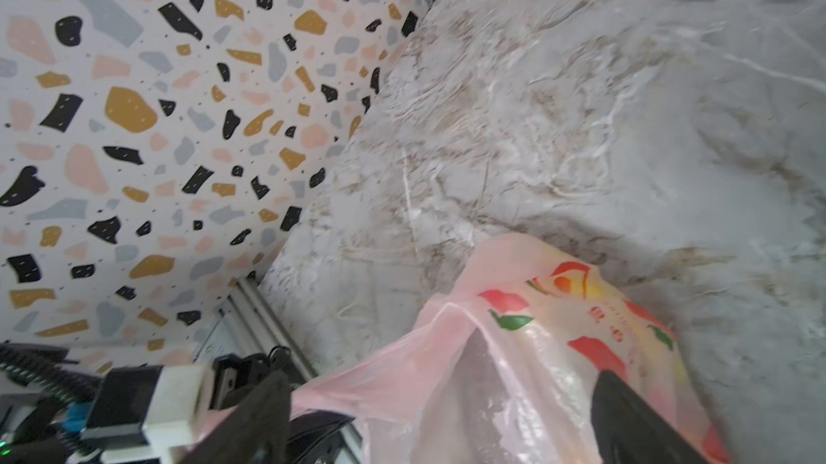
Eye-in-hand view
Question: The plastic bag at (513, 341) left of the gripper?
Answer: no

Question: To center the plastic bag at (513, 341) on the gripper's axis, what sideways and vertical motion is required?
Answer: 50 mm to the right, 113 mm down

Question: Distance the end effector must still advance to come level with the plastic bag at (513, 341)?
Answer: 116 mm

